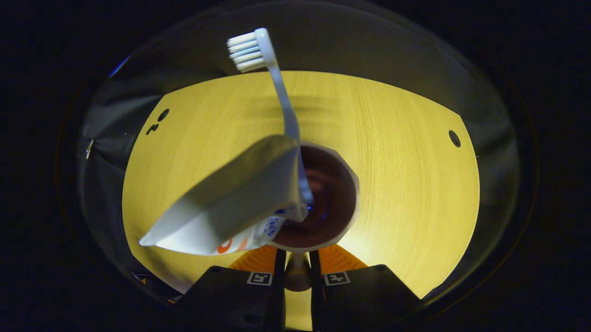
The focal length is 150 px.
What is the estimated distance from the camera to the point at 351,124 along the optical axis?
0.238 metres

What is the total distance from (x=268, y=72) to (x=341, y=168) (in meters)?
0.349

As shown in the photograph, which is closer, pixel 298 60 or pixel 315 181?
pixel 315 181

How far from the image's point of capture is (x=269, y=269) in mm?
73

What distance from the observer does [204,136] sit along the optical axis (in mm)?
251

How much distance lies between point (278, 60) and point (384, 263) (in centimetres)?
49.9

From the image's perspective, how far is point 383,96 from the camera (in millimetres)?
252

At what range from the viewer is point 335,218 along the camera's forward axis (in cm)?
10.6

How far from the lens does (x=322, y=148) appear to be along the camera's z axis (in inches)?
4.17

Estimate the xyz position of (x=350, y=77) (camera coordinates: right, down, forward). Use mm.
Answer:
(130, -251, 269)

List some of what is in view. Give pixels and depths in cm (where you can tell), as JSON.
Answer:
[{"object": "toothbrush", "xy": [277, 83]}, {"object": "toothpaste", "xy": [231, 202]}, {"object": "cup", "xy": [339, 193], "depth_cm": 11.3}]

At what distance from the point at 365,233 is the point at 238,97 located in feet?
1.256

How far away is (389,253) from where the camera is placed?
0.176 meters

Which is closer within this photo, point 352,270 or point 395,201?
point 352,270

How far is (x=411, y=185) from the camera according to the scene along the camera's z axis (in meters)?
0.203

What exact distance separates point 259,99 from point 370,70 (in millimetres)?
257

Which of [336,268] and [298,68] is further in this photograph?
[298,68]

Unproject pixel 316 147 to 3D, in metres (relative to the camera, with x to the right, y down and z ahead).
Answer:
(0.015, -0.019, 0.107)
